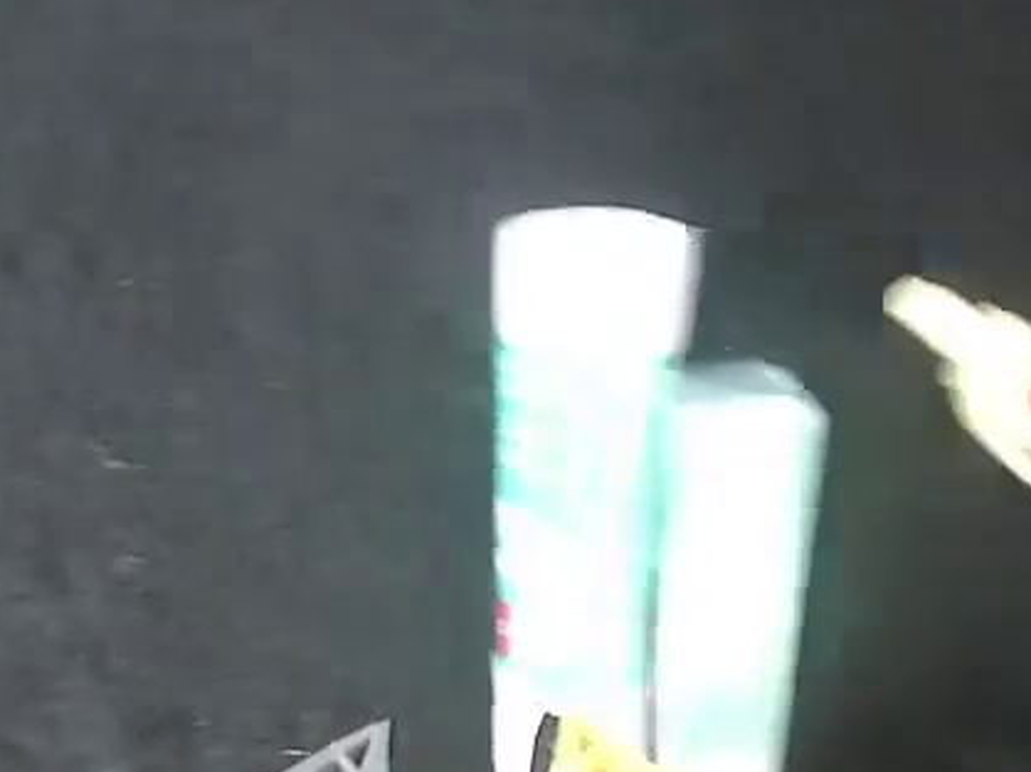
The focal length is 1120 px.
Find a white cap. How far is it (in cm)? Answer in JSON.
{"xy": [590, 277], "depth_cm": 12.9}
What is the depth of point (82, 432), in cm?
15.3
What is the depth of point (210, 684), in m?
0.170
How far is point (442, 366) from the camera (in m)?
0.147
